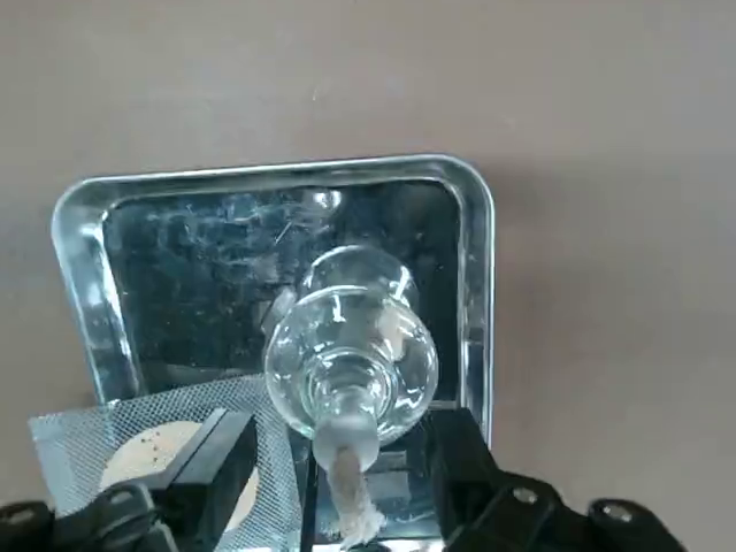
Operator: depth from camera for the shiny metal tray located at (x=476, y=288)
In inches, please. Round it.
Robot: 9in
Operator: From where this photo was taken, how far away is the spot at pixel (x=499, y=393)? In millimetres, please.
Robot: 250mm
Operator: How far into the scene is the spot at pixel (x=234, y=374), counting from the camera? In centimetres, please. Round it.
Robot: 25cm
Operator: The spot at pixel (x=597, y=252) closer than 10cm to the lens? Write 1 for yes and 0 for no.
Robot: 0
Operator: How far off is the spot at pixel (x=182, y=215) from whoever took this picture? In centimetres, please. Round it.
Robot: 22cm
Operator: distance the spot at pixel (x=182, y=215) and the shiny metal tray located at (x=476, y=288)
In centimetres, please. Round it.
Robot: 15cm
